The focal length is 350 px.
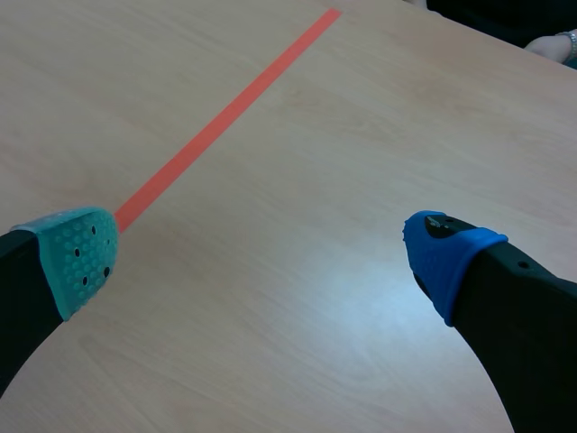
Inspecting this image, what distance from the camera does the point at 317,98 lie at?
0.42 metres

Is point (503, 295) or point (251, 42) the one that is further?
point (251, 42)

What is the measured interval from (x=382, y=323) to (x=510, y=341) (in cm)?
23.9

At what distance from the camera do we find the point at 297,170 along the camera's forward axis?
36.8 cm

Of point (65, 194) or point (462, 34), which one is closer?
point (65, 194)

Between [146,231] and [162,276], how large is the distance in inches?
1.85

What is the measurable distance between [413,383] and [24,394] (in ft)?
0.94

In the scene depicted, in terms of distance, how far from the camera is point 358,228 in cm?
34.3

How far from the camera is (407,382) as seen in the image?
278mm

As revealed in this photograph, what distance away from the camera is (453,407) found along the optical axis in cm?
27.3

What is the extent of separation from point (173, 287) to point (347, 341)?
0.15 metres

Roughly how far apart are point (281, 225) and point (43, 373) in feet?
0.71

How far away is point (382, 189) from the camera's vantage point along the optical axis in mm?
368

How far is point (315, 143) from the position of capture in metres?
0.39

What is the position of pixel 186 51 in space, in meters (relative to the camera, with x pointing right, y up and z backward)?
(-0.136, 0.205, -0.441)

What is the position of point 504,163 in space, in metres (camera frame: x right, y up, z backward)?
(0.244, 0.059, -0.405)

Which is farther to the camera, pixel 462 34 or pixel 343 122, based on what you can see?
pixel 462 34

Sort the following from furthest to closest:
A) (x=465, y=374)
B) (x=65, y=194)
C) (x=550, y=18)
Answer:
(x=550, y=18) > (x=65, y=194) > (x=465, y=374)

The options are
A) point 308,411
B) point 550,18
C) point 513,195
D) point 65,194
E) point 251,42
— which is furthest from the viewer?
point 550,18

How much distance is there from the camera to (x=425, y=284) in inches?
3.92

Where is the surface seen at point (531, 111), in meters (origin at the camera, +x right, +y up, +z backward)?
(0.310, 0.135, -0.455)

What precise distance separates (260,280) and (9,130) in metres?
0.30

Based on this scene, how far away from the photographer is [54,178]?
1.094ft
